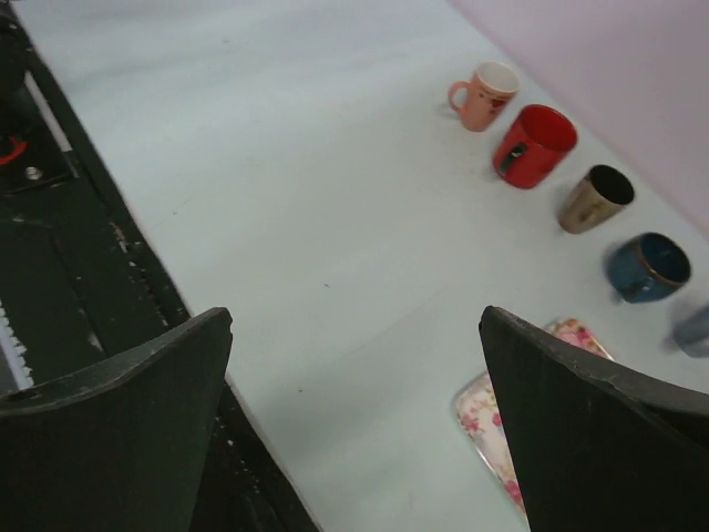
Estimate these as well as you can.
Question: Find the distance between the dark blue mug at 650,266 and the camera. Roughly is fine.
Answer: ~53 cm

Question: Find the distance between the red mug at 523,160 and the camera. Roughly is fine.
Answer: ~58 cm

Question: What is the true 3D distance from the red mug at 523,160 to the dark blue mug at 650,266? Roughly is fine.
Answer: ~21 cm

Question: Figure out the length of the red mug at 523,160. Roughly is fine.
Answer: ~12 cm

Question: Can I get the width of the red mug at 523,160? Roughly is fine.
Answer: ~8 cm

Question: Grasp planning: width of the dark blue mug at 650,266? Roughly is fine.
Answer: ~10 cm

